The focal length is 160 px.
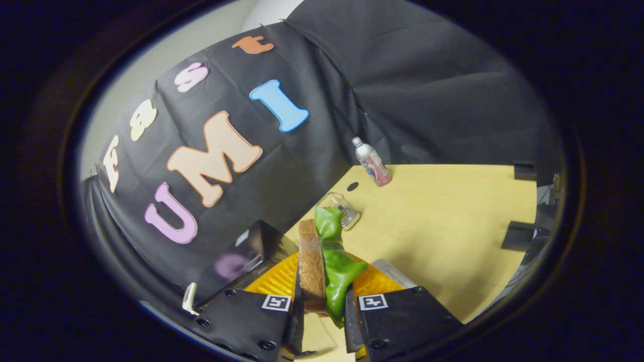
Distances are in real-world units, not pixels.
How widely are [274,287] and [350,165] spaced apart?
80.8cm

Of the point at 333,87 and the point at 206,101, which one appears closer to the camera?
the point at 206,101

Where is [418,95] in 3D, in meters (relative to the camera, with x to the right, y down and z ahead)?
(0.396, -0.451, 0.512)

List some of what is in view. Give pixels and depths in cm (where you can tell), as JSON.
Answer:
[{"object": "table", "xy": [453, 226], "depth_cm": 25.7}, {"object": "clear glass jar", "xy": [343, 209]}, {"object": "small bottle", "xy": [371, 162], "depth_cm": 50.4}]

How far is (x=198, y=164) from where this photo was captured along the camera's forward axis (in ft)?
1.75

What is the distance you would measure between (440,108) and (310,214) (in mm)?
790

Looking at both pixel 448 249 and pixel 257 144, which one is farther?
pixel 257 144

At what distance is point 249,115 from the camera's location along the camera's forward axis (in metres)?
0.60

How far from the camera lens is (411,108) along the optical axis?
0.60 metres

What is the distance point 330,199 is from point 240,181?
15.88 inches

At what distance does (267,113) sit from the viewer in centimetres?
62.8

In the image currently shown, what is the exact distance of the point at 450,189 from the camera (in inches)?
13.31

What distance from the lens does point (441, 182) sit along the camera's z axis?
37.6 centimetres

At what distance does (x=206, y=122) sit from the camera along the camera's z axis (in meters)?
0.52

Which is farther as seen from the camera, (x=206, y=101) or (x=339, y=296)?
(x=206, y=101)

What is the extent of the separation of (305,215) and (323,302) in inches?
26.22

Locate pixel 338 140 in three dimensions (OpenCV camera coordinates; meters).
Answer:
(0.068, -0.271, 0.794)

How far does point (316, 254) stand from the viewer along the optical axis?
0.10 m
